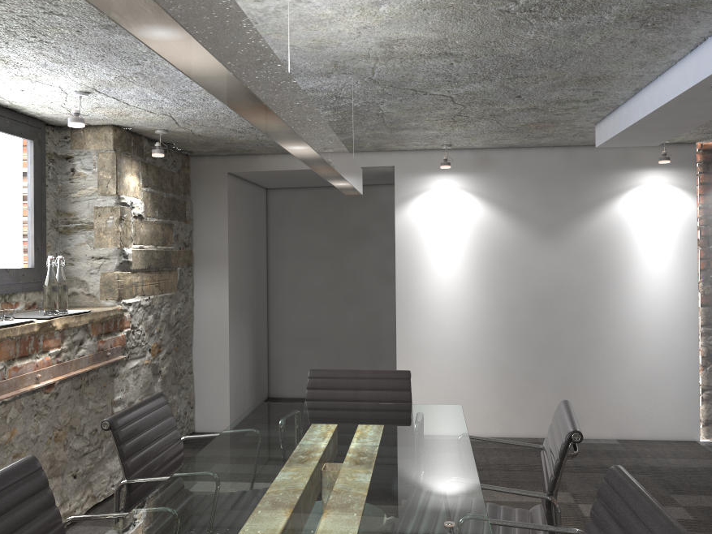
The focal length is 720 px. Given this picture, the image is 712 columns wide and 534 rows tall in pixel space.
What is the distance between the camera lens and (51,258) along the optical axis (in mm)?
3594

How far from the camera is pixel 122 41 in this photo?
2.60m

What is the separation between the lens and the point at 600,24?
248cm

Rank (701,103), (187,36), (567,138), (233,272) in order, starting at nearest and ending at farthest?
(187,36)
(701,103)
(567,138)
(233,272)

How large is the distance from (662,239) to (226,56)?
488cm

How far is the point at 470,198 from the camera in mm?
5374

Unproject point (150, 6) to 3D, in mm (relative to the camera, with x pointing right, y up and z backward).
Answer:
(-218, 277, -755)

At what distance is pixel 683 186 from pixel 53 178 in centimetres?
427

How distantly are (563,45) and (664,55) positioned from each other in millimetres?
486

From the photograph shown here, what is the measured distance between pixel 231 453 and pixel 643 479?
9.79 feet

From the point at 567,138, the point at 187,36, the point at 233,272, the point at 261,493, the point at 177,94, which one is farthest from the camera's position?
the point at 233,272

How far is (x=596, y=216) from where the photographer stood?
5.29 metres

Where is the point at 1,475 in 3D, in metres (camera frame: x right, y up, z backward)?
(-0.87, -0.51, -1.77)

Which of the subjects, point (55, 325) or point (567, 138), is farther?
point (567, 138)

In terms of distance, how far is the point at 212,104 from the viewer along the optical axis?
3690 millimetres

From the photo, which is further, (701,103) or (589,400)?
(589,400)

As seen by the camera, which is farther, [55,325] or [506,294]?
[506,294]

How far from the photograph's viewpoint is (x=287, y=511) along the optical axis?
185 cm

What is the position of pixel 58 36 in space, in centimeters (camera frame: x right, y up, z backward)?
(-106, 82, -253)

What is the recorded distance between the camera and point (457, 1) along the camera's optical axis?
2.23m

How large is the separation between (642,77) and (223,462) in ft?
8.04

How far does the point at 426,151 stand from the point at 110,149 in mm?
2313

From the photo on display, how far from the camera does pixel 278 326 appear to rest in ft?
22.7
